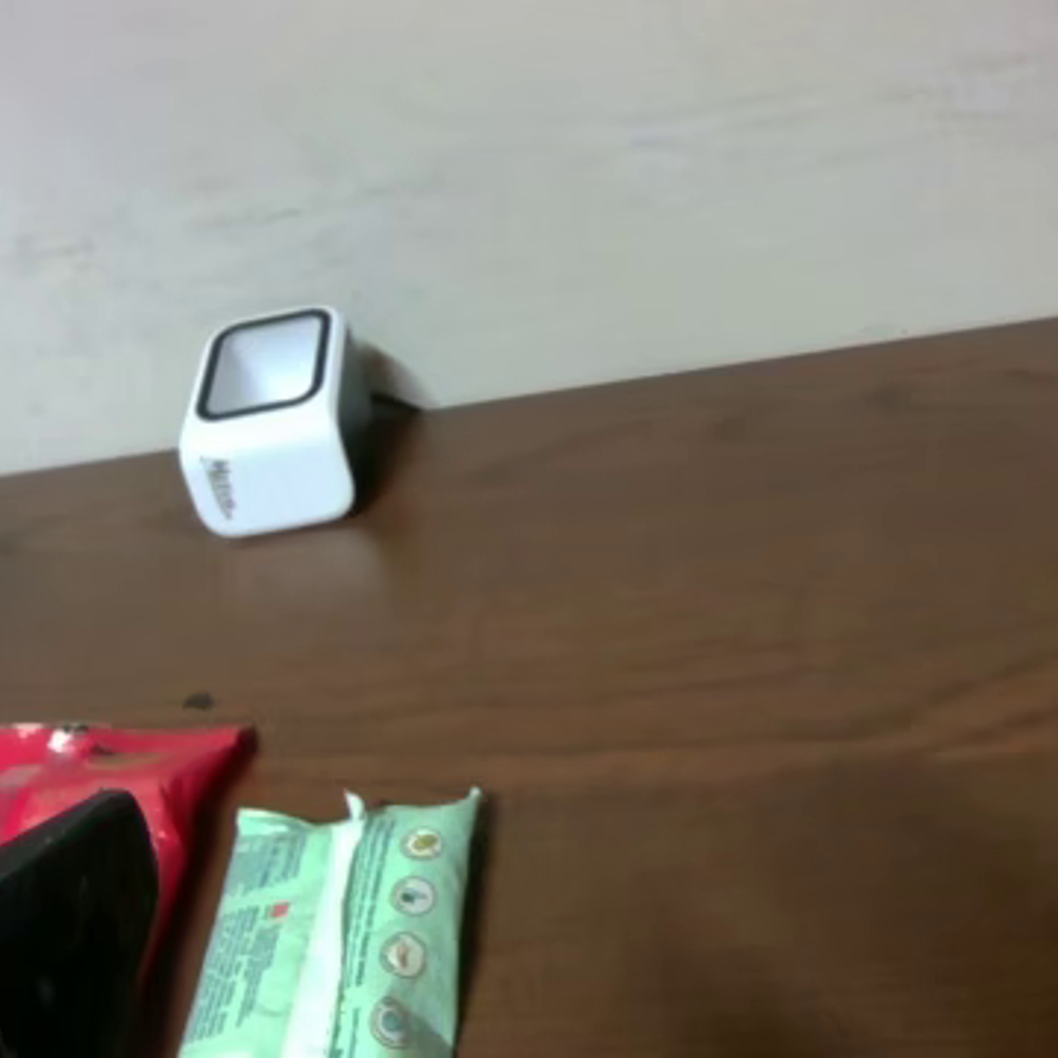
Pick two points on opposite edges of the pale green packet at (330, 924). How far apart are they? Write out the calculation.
True size: about 7.0 cm
Edges: (216, 924), (459, 924)
Size in the image = 459 - 216 = 243 px
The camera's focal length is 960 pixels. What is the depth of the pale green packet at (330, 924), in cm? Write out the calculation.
Depth = focal length * true size / size in the image = 960 * 7.0 / 243 = 27.7 cm
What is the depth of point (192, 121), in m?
0.55
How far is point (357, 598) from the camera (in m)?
0.46
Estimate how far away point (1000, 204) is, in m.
0.56
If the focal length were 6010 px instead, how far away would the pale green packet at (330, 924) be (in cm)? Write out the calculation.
Depth = focal length * true size / size in the image = 6010 * 7.0 / 243 = 173.1 cm
